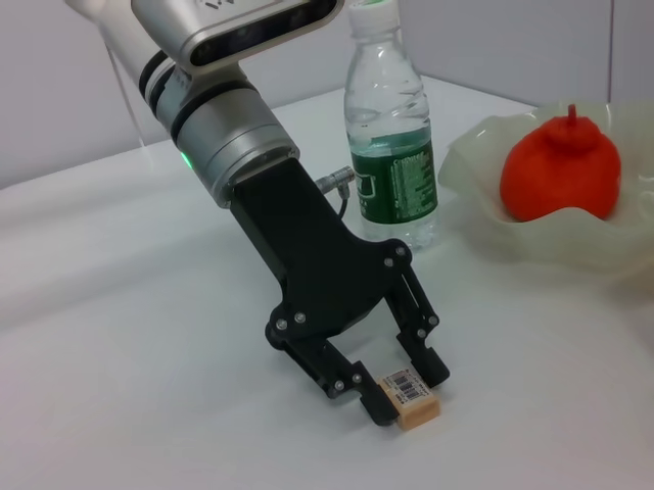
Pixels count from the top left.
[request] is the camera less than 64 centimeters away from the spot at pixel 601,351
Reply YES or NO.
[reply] YES
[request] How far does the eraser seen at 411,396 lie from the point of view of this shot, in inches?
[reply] 12.5 inches
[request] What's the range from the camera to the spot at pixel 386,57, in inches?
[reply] 15.9 inches
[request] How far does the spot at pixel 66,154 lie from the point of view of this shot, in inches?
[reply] 30.9 inches
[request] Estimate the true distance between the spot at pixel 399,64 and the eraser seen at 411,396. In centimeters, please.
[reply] 21.5 centimeters
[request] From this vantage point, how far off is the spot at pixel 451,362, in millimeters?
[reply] 353 millimeters
